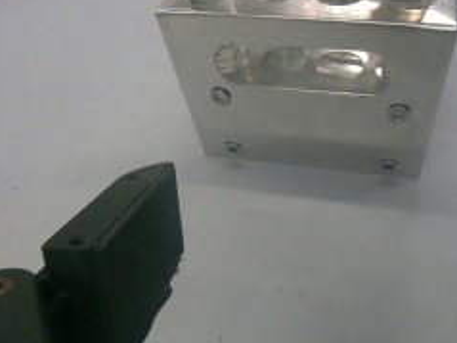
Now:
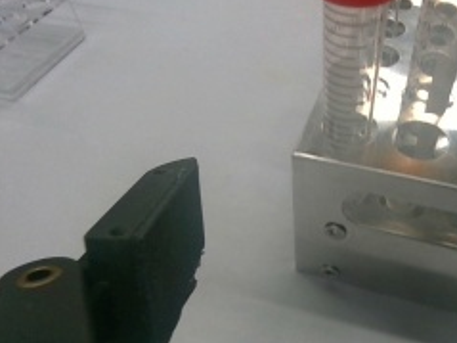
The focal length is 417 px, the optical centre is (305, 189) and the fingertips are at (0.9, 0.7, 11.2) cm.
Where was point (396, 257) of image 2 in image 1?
[282, 115]
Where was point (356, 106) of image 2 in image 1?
out of view
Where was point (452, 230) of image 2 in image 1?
[320, 71]
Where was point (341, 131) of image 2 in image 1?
out of view
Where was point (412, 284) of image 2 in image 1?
[306, 145]
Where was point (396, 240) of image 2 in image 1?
[276, 96]
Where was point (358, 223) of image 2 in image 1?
[237, 82]
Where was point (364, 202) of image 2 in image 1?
[235, 55]
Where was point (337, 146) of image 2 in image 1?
[198, 0]
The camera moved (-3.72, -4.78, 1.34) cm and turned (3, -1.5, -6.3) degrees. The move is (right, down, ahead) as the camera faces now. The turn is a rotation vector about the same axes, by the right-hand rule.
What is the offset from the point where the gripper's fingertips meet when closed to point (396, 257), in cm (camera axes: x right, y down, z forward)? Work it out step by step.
In image 1: (282, 115)
Lens distortion: small
Corrected for the turn = (282, 115) rotated by (-3, 1.5, 6.3) degrees = (300, 136)
Parallax in y = 136 - 257 = -121 px
Pixels from centre = 136 - 189 = -53 px
Depth = (focal length × move down - pixels from centre × move ahead) / parallax = (417 × (-4.78) - (-53) × 1.34) / (-121) = (-1993.26 - (-71.02)) / (-121) = -1922.24 / (-121) = 15.9 cm
Right of the camera = (x - centre x) × depth / focal length = (396 - 305) × 15.9 / 417 = 3.5 cm
Down from the camera = (y - centre y) × depth / focal length = (257 - 189) × 15.9 / 417 = 2.6 cm
Offset = (right, down, depth) - fingertips = (3.5, 2.6, 15.9) - (0.9, 0.7, 11.2) = (2.6, 1.9, 4.7) cm
Between the fingers? no
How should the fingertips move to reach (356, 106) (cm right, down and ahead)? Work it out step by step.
In image 1: out of view, so can't triangulate
Estimated depth ≈ 13.2 cm
Right of the camera = (x - centre x) × depth / focal length = (356 - 305) × 13.2 / 417 = 1.6 cm
Down from the camera = (y - centre y) × depth / focal length = (106 - 189) × 13.2 / 417 = -2.6 cm
Offset = (right, down, depth) - fingertips = (1.6, -2.6, 13.2) - (0.9, 0.7, 11.2) = (0.7, -3.3, 2.0) cm
Between the fingers? no
